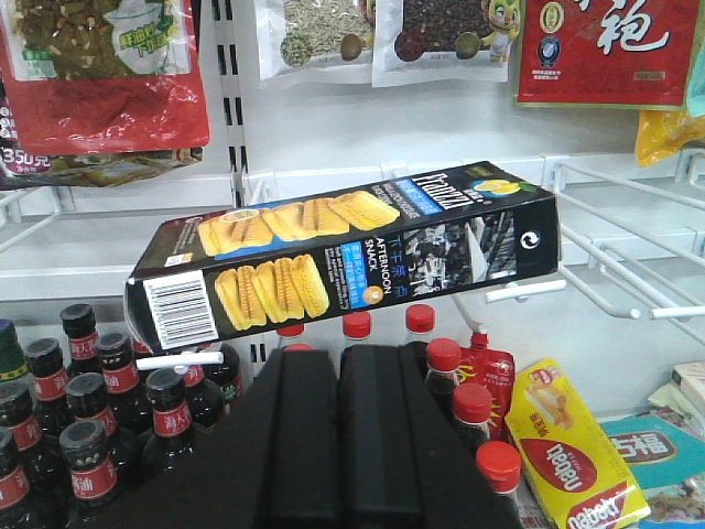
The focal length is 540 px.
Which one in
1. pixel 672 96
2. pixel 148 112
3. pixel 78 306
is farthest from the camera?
pixel 78 306

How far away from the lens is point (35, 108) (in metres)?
0.43

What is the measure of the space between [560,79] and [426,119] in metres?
0.13

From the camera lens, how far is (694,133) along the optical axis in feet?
1.70

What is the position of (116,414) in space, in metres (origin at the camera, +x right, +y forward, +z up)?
(-0.217, 0.529, -0.169)

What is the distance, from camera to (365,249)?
24.4 cm

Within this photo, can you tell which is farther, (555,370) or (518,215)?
(555,370)

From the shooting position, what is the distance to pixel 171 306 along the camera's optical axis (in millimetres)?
242

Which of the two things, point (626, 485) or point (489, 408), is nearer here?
point (489, 408)

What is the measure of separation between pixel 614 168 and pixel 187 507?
611 millimetres

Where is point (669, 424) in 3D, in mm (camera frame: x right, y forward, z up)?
(408, 675, -228)

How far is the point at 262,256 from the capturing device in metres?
0.24

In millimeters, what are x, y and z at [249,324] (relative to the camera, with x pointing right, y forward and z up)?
(-41, 249, -39)

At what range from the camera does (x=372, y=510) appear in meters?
0.07

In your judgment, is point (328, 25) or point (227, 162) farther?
point (227, 162)

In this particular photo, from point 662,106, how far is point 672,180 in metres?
0.14

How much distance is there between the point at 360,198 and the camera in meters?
0.29

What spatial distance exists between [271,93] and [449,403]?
0.35 metres

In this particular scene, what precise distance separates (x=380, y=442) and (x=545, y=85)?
519 millimetres

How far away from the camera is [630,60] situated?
488mm

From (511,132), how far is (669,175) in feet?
0.60

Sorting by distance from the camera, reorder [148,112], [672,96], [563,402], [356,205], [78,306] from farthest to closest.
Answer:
[563,402] → [78,306] → [672,96] → [148,112] → [356,205]

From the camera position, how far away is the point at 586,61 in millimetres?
503
